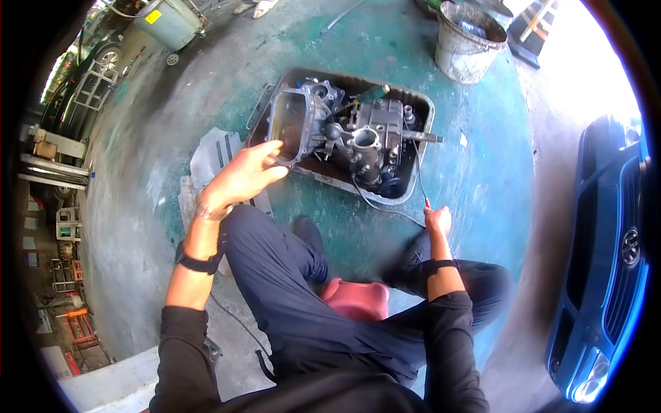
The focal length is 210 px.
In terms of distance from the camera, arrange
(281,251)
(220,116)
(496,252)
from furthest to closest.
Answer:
(220,116), (496,252), (281,251)

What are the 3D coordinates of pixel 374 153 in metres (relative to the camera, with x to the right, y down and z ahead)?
(0.122, -0.160, 0.568)

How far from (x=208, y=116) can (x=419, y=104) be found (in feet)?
3.371

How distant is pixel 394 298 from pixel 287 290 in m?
0.489

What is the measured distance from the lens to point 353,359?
13.63 inches

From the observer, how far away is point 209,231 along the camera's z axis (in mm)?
268

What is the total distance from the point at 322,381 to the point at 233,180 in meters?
0.331

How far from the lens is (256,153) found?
29.4cm

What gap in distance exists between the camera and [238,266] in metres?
0.378

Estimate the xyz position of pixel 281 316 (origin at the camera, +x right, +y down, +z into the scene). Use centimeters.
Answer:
(-10.0, 21.1, 37.9)

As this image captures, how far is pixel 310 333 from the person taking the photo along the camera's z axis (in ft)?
1.218

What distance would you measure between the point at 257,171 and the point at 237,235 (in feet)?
0.489

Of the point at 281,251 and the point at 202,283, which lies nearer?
the point at 202,283

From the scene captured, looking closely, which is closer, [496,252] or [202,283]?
[202,283]

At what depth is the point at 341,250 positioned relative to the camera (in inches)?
30.32

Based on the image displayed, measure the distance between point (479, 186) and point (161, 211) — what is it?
5.203 feet

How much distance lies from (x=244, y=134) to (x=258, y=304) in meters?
0.801

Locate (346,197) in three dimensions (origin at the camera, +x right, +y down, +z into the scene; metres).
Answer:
(0.055, -0.049, 0.774)

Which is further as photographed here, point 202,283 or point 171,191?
point 171,191

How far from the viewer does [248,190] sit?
0.285m

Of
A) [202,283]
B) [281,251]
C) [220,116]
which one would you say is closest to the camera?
[202,283]

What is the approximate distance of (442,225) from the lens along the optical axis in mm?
478

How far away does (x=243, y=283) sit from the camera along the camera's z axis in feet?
1.266
